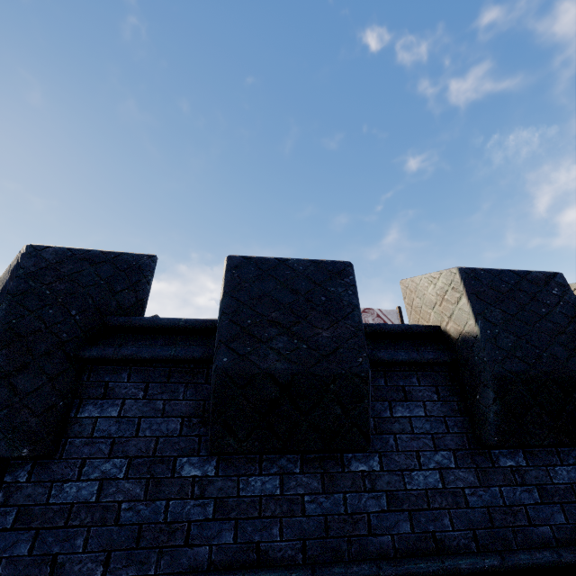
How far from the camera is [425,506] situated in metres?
2.55

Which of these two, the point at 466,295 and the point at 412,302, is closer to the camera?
the point at 466,295

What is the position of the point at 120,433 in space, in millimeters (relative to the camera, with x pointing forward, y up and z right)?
(2541, -1282, -1481)

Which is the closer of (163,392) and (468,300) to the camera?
(163,392)

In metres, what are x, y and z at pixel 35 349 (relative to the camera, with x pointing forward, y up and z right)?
(2.51, -0.54, -2.20)

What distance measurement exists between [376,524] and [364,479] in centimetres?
33

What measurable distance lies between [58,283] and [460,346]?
13.7 feet

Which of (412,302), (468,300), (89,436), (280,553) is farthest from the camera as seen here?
(412,302)

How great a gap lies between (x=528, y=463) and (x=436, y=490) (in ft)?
3.40

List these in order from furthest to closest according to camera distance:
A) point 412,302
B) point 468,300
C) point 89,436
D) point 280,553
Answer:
point 412,302, point 468,300, point 89,436, point 280,553

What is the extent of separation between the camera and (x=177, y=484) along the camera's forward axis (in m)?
2.42

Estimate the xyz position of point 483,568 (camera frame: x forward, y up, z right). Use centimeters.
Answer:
(234, -228, 159)

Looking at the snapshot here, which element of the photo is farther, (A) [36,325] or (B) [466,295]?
(B) [466,295]

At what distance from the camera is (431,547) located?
2.42 m

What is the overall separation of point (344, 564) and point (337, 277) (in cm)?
240

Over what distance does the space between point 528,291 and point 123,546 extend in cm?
448

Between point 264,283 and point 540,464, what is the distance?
3.25m

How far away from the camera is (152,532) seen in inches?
88.8

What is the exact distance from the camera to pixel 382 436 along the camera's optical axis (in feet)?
9.14

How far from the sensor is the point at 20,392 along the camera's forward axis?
2.35 meters

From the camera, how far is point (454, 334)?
321 centimetres

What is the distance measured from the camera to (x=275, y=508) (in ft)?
7.93

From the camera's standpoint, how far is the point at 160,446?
99.6 inches
